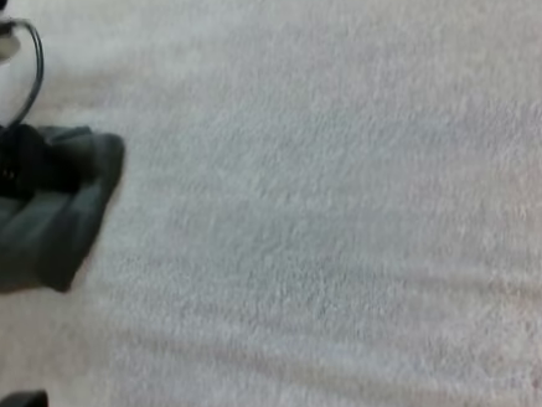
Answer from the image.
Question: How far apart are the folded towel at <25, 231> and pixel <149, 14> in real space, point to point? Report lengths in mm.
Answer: 235

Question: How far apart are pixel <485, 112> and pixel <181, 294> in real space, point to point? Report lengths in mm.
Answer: 239

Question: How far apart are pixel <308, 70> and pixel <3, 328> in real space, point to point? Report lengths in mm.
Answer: 331

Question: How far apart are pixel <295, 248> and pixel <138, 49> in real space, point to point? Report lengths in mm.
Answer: 286

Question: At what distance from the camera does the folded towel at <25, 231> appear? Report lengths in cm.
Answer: 60.0

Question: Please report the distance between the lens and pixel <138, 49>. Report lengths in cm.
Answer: 68.2

